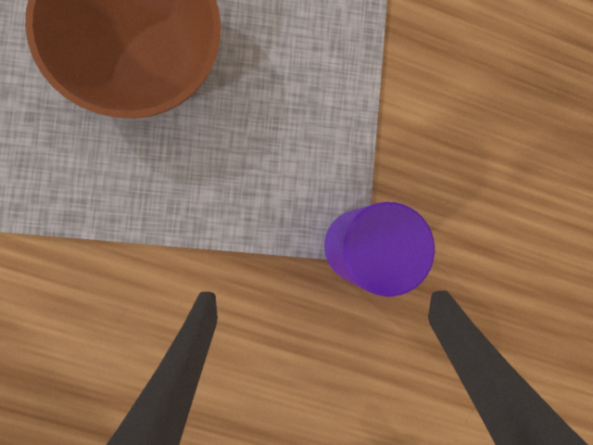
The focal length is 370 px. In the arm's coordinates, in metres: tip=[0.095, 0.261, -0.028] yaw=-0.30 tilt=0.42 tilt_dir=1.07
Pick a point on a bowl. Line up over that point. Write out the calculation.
Bowl: pixel (124, 51)
Spot straight below the gripper: (301, 282)
Gap right in the image ≈ -0.090 m
Gap up in the image ≈ 0.117 m
Image right, in the arm's axes = (cos(yaw), sin(yaw)) = (cos(-0.30), sin(-0.30)) = (0.955, -0.296)
Image up, in the arm's axes = (-sin(yaw), cos(yaw)) = (0.296, 0.955)
Move = gap right × image right + gap up × image up = -0.090 × (0.955, -0.296) + 0.117 × (0.296, 0.955) = (-0.051, 0.138) m
New position = tip + move = (0.095, 0.261) + (-0.051, 0.138) = (0.044, 0.399) m
Distance to move = √((-0.051)² + 0.138²) = 0.147 m
Lined up to begin with (within 0.02 m)? 0.147 ≥ 0.02, so no
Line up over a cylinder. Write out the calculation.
Cylinder: pixel (381, 248)
Spot straight below the gripper: (301, 282)
Gap right in the image ≈ 0.027 m
Gap up in the image ≈ 0.019 m
Image right, in the arm's axes = (cos(yaw), sin(yaw)) = (cos(-0.30), sin(-0.30)) = (0.955, -0.296)
Image up, in the arm's axes = (-sin(yaw), cos(yaw)) = (0.296, 0.955)
Move = gap right × image right + gap up × image up = 0.027 × (0.955, -0.296) + 0.019 × (0.296, 0.955) = (0.031, 0.010) m
New position = tip + move = (0.095, 0.261) + (0.031, 0.010) = (0.126, 0.271) m
Distance to move = √(0.031² + 0.010²) = 0.033 m
Lined up to begin with (within 0.02 m)? 0.033 ≥ 0.02, so no
